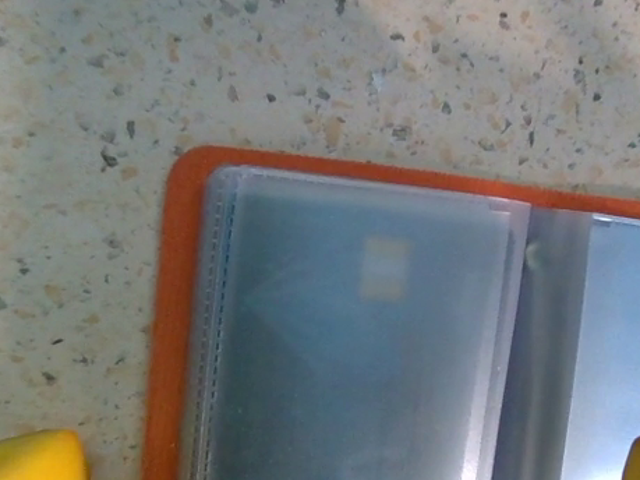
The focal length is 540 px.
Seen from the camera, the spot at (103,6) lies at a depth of 0.097 m.
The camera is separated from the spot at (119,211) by 0.098 m.
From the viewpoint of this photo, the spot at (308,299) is 0.095 m away.
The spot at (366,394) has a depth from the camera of 0.098 m.
